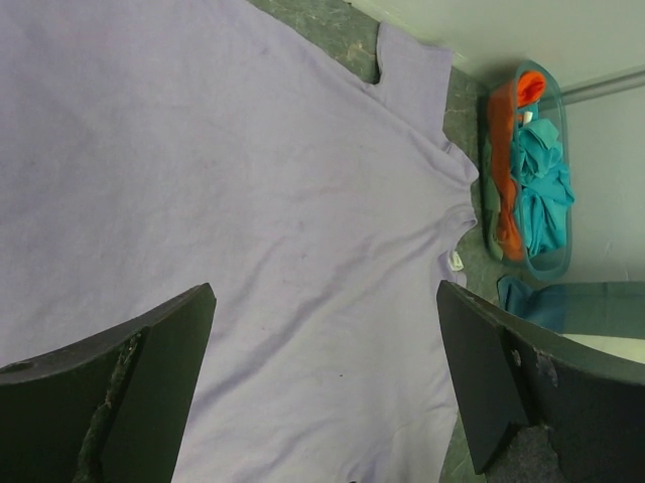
The camera is separated from pixel (272, 213) by 37 centimetres.
Measured from the camera, pixel (294, 88) is 39 centimetres away.
Out of pixel (559, 77) and pixel (231, 384), the one further from the camera is pixel (559, 77).
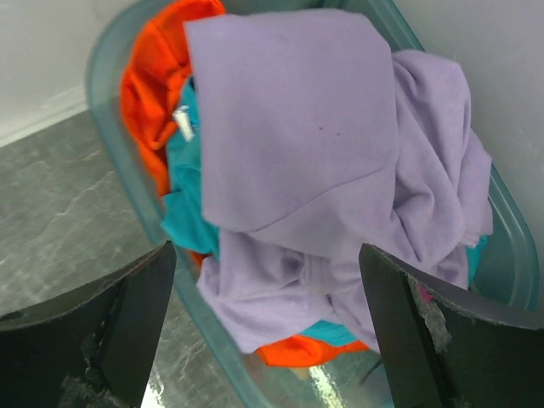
The camera is separated from pixel (504, 199) by 26 centimetres.
Measured from the camera, pixel (274, 150) is 20 centimetres away.
Out of pixel (325, 206) and pixel (218, 369), the one further from the camera is pixel (218, 369).
